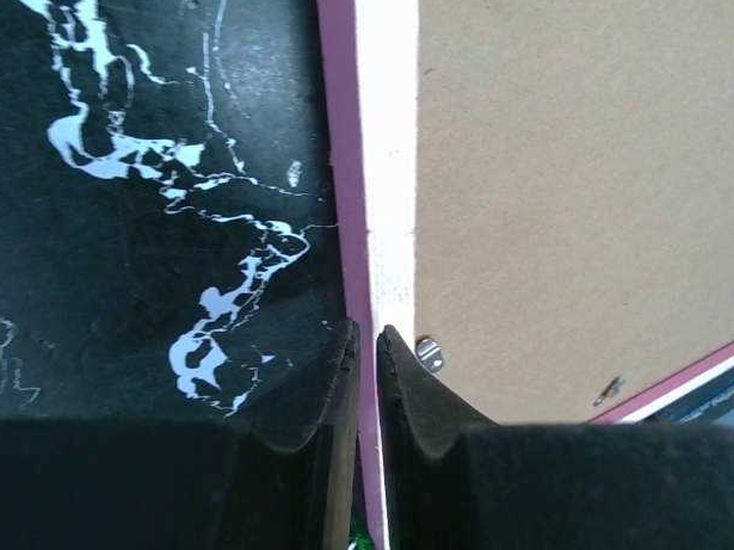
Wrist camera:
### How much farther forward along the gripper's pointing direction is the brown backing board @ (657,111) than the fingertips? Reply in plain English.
Counting only the direction the gripper points, the brown backing board @ (657,111) is ahead of the jaw tips by 7.6cm.

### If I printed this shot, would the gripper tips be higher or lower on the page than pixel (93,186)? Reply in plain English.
In the shot, the gripper tips appear lower than pixel (93,186).

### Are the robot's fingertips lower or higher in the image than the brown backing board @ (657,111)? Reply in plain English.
The robot's fingertips are lower in the image.

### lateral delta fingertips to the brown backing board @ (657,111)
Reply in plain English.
The left/right gap between the gripper fingers and the brown backing board @ (657,111) measures 10.2cm right.

